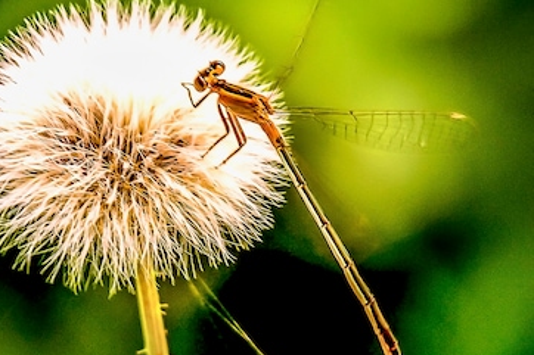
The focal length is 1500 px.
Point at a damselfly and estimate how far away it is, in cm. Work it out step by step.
Position in the image: (347, 127)
Edges: (214, 59), (400, 351)
Size in pixels = sqrt((400 - 214)^2 + (351 - 59)^2) = 346 px
True size ≈ 3.2 cm
Depth = focal length * true size / size in pixels = 1500 * 3.2 / 346 = 13.9 cm
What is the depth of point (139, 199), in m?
0.123
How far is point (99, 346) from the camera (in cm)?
13.8
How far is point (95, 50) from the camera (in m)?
0.126
